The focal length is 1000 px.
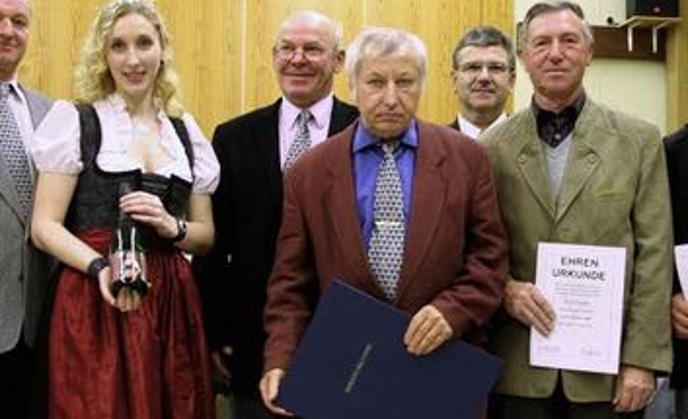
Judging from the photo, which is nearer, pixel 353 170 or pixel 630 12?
pixel 353 170

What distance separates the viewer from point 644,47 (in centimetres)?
650

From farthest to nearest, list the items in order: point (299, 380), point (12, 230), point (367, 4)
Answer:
1. point (367, 4)
2. point (12, 230)
3. point (299, 380)

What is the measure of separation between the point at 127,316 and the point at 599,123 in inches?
49.2

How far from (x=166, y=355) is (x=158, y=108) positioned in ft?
2.21

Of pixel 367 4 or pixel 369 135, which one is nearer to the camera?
pixel 369 135

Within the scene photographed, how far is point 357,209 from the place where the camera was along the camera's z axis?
231 cm

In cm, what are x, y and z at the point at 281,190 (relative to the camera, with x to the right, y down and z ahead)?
(-17, -5, 278)

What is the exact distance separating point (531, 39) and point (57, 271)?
1329 mm

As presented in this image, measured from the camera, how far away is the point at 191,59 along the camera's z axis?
20.7 ft

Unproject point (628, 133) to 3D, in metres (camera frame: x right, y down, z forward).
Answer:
(0.69, -0.18, 2.43)

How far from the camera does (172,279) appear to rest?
2568 mm

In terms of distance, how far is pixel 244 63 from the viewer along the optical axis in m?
6.33

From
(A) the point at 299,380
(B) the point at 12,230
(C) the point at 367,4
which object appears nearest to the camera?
(A) the point at 299,380

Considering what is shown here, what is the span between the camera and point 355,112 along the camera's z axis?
9.66 feet

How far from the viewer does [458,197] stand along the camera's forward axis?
7.54 ft

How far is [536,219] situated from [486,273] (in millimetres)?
238

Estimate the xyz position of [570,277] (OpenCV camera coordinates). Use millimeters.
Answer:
(531, 160, 2335)

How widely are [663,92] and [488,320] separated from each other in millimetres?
4695

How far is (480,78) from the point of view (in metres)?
3.38

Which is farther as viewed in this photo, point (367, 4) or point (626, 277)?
point (367, 4)

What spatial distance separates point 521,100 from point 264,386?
4.45m

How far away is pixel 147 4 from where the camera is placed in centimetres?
265
